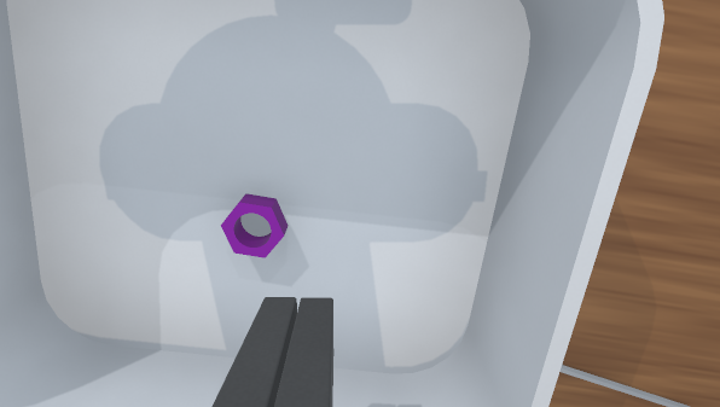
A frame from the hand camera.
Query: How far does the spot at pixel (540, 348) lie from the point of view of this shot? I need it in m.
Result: roughly 0.119 meters
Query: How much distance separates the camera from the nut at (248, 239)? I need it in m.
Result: roughly 0.161 meters
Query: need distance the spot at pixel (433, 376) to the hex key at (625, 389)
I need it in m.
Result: roughly 0.082 meters
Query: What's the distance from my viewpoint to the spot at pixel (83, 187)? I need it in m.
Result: roughly 0.160 meters
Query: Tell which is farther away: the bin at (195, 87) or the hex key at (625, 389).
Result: the hex key
